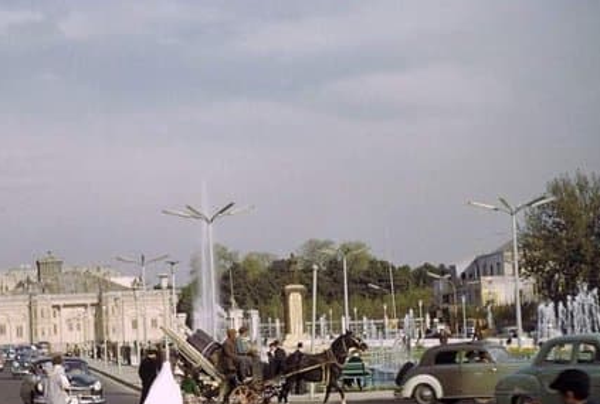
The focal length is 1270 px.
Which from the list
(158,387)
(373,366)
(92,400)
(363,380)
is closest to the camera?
(158,387)

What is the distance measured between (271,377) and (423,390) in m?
4.16

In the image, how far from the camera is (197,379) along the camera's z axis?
31.6 m

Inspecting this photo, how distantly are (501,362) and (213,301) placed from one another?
33.7 m

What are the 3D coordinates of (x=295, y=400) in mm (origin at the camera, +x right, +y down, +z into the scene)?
(-123, 5919, 37840)

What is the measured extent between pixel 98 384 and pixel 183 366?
411cm

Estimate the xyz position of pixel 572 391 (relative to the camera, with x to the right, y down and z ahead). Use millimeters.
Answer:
(1845, 1291, 8717)

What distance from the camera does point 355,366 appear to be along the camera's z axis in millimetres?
40692

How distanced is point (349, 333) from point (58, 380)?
9.11 metres

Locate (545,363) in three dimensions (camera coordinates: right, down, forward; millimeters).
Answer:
(4609, 3045, 24154)

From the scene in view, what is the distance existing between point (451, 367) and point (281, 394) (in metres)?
4.44

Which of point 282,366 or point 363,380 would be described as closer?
point 282,366

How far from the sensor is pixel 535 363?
24.5 metres

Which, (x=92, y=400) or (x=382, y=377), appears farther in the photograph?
(x=382, y=377)

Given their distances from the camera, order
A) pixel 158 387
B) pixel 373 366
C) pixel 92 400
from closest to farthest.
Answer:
pixel 158 387 < pixel 92 400 < pixel 373 366

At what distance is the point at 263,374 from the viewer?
31324mm

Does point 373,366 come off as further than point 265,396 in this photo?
Yes

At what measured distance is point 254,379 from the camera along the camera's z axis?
1208 inches

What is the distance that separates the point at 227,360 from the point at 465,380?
19.6 feet

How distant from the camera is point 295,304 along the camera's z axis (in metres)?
60.0

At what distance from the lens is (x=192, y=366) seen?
31514 millimetres

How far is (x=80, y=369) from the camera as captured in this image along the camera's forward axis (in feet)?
138

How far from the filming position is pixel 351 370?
40367 mm
